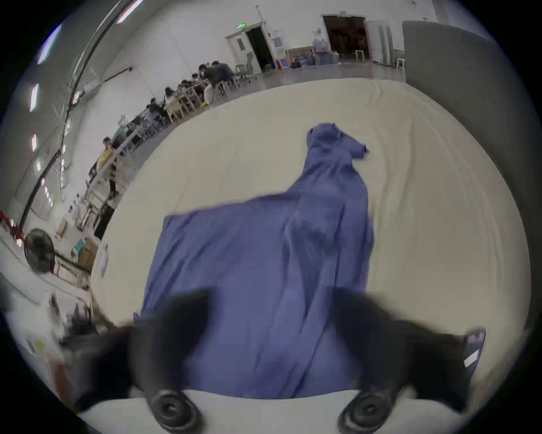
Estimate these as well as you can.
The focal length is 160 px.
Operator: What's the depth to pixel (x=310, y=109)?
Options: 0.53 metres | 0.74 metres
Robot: 0.53 metres
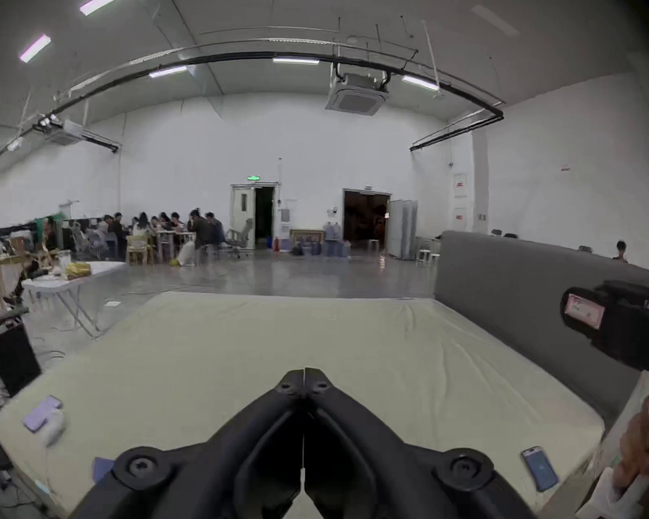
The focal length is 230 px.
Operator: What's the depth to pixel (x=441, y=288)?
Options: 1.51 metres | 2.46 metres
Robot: 1.51 metres
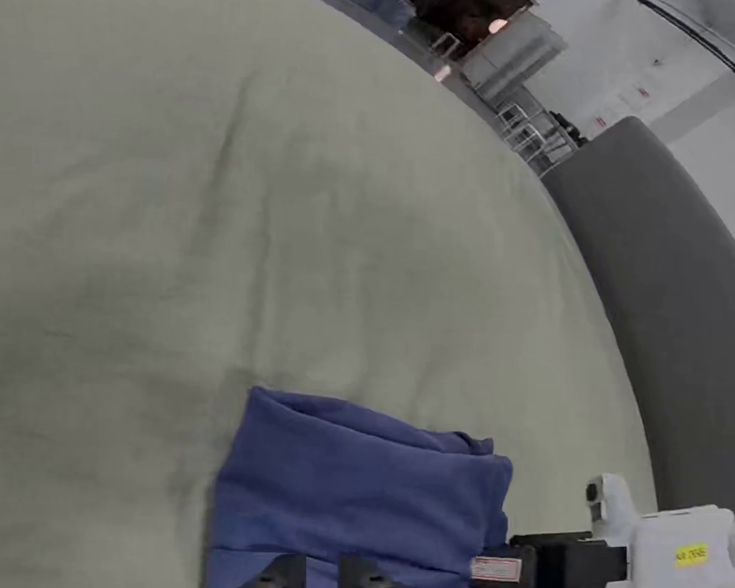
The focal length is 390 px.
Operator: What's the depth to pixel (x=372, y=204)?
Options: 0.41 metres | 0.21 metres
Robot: 0.41 metres
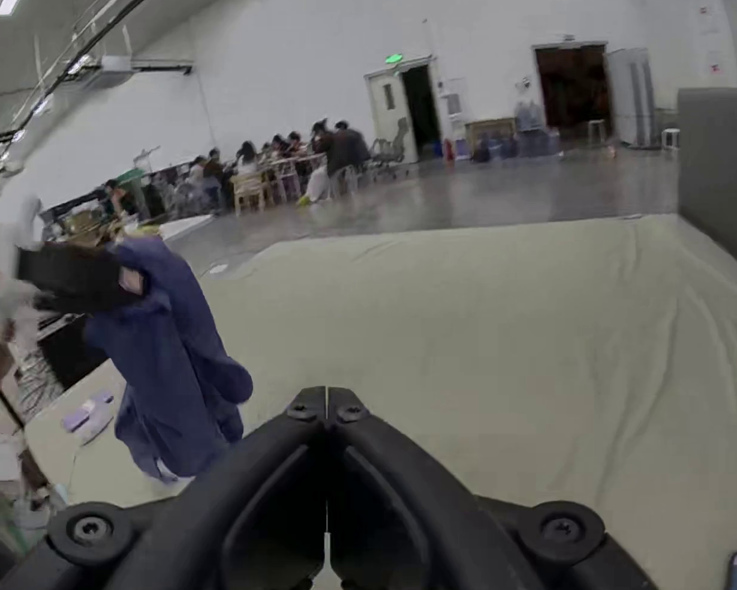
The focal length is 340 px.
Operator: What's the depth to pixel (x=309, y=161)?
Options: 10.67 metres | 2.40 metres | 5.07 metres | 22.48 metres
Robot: 5.07 metres
